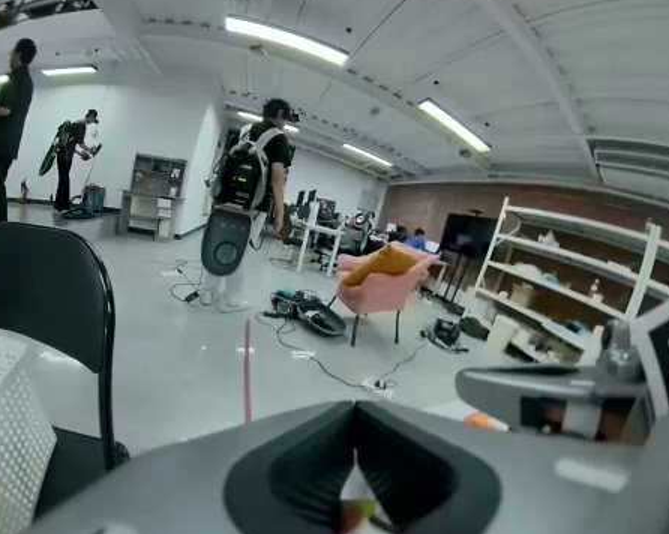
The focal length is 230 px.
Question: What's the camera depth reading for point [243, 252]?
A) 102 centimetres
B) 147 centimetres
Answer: B

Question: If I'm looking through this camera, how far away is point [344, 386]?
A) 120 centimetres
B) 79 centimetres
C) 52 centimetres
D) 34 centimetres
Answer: A

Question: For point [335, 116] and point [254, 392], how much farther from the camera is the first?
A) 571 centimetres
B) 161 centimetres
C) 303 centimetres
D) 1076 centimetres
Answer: C

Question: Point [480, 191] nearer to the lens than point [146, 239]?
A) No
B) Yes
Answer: A

